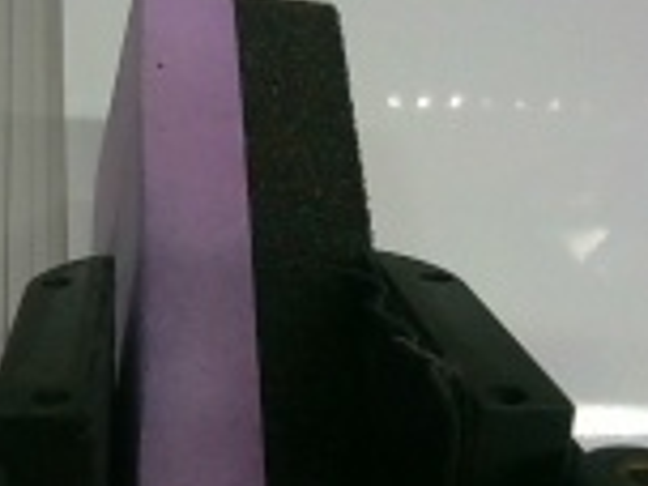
From where the picture was taken, pixel (317, 330) is about 9cm away.
Pixel (130, 292) and pixel (317, 330) sit about 2cm from each other.
Seen from the camera, pixel (645, 236) lies further off than pixel (172, 27) by about 8cm.
The segment joining pixel (645, 236) and pixel (245, 292) has a length of 12cm.
